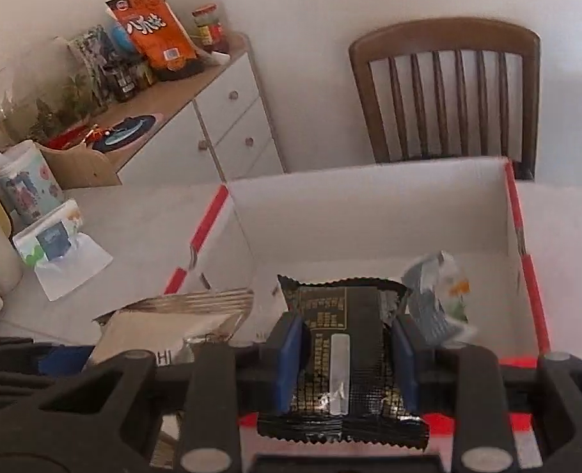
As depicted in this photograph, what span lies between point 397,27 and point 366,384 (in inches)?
41.56

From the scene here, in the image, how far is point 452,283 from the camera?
0.366 metres

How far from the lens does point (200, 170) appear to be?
104.3 centimetres

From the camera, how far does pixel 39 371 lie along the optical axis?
21.9 centimetres

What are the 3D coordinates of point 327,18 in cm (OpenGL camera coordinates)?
(8.0, 53.9, -109.6)

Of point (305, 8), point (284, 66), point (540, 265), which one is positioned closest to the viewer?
point (540, 265)

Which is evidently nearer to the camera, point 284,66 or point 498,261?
point 498,261

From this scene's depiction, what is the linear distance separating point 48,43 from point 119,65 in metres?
0.195

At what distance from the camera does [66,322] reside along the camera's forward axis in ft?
1.805

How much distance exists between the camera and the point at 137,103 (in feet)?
3.468

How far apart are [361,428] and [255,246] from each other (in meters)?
0.411

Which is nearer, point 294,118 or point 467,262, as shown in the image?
point 467,262

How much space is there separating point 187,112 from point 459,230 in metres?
0.716

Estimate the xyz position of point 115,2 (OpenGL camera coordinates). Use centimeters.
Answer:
(-44.1, 55.2, -100.1)

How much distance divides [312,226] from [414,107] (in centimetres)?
78.2

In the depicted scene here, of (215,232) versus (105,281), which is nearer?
(215,232)

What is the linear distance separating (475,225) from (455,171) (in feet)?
0.215

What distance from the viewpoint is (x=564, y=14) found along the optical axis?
0.869 meters

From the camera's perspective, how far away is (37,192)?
76.3cm

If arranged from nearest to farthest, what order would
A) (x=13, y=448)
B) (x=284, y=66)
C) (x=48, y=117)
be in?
(x=13, y=448), (x=48, y=117), (x=284, y=66)

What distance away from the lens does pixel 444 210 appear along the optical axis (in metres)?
0.432

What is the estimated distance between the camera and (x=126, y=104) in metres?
1.077

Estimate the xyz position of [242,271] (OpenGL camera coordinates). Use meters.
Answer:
(-0.051, -0.037, -0.501)
